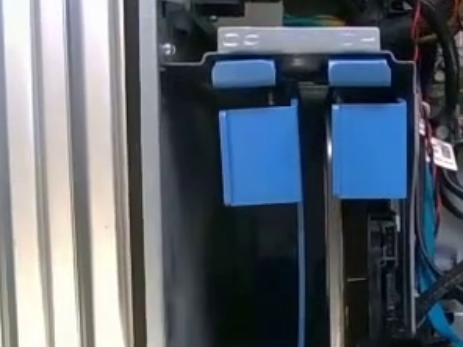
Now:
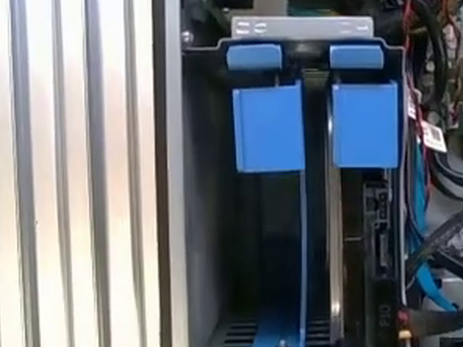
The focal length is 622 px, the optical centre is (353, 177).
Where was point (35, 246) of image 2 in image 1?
[13, 269]
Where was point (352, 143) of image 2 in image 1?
[355, 169]
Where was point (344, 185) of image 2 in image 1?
[346, 218]
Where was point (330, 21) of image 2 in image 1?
[331, 31]
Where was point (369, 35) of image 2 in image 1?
[375, 47]
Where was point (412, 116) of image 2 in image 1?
[421, 133]
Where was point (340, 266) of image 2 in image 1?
[342, 309]
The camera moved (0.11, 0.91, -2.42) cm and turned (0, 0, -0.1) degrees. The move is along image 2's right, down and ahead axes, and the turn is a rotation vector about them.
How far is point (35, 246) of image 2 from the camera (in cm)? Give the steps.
In image 1: (13, 269)
Lens distortion: small
Corrected for the turn = (13, 269) rotated by (0, 0, 0.1) degrees = (13, 268)
Disparity in x = 13 - 35 = -22 px
Pixels from centre = 13 - 353 = -340 px
Depth = (focal length · move right - pixels from centre · move ahead) / disparity = (622 · 0.11 - (-340) · (-2.42)) / (-22) = (68.42 - 822.8) / (-22) = -754.38 / (-22) = 34.3 cm
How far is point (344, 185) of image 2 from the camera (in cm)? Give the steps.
In image 1: (346, 218)
Lens distortion: small
Corrected for the turn = (346, 218) rotated by (0, 0, 0.1) degrees = (346, 218)
Disparity in y = 218 - 185 = 33 px
Pixels from centre = 218 - 177 = 41 px
Depth = (focal length · move down - pixels from centre · move ahead) / disparity = (622 · 0.91 - 41 · (-2.42)) / 33 = (566.02 - (-99.22)) / 33 = 665.24 / 33 = 20.2 cm
